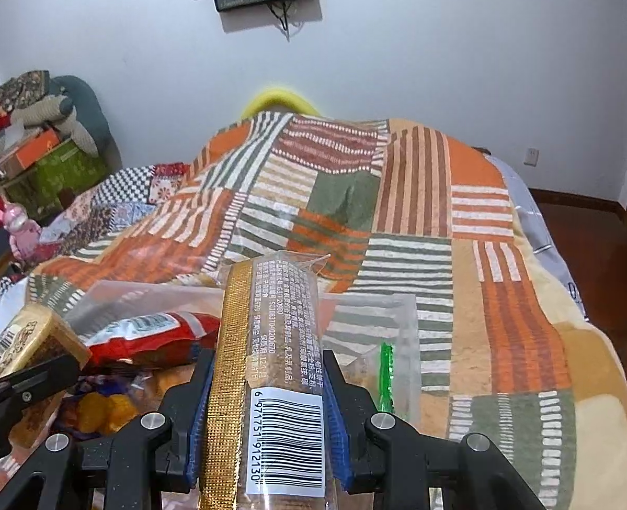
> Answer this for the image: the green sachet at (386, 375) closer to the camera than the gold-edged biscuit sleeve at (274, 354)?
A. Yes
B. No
B
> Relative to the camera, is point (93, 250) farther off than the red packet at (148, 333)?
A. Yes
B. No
A
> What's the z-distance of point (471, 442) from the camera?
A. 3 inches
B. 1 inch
A
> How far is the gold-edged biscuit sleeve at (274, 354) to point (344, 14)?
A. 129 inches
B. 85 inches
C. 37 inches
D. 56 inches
D
